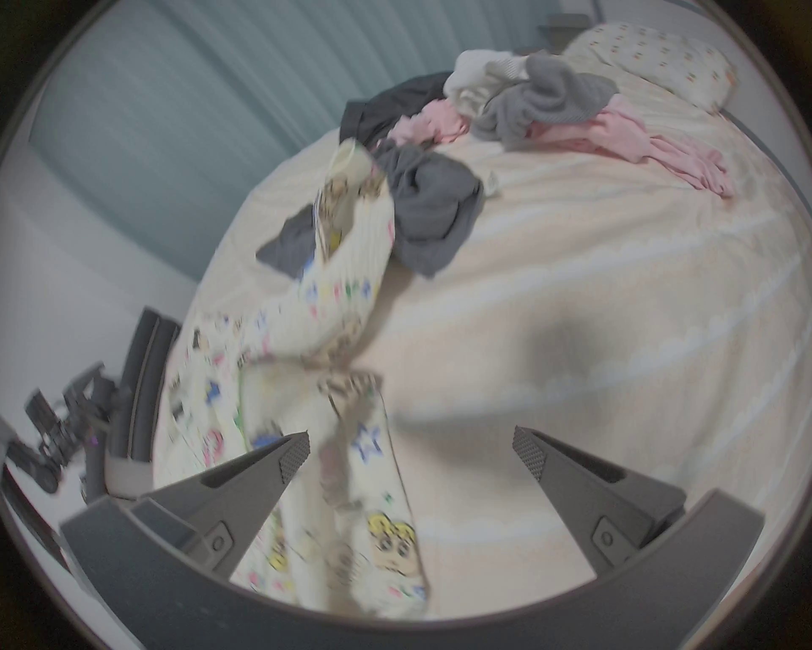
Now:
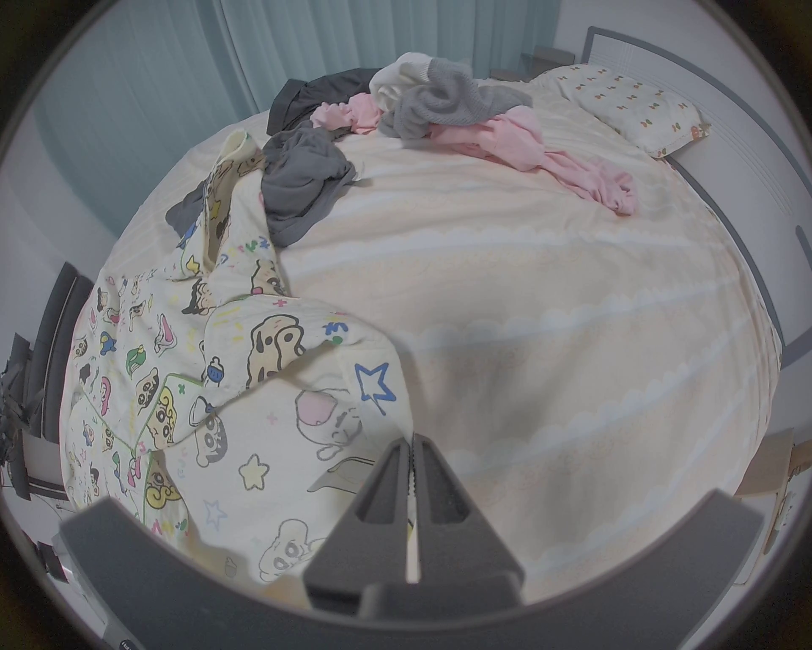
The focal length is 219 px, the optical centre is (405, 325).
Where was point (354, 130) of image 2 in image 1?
[439, 140]
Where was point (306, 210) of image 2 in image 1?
[448, 232]
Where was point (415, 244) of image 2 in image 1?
[589, 262]
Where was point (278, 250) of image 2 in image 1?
[429, 280]
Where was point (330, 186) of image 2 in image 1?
[467, 204]
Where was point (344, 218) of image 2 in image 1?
[496, 238]
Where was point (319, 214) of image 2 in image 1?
[463, 236]
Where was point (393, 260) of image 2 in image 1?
[575, 282]
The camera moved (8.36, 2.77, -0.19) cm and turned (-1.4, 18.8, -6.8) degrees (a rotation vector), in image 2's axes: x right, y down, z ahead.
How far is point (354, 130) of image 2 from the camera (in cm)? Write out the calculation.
Same point in image 1: (439, 140)
Lens distortion: too large to triangulate
Depth by eye ≈ 28.4 cm
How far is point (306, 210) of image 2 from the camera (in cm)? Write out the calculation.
Same point in image 1: (448, 232)
Lens distortion: too large to triangulate
Depth by eye ≈ 18.8 cm
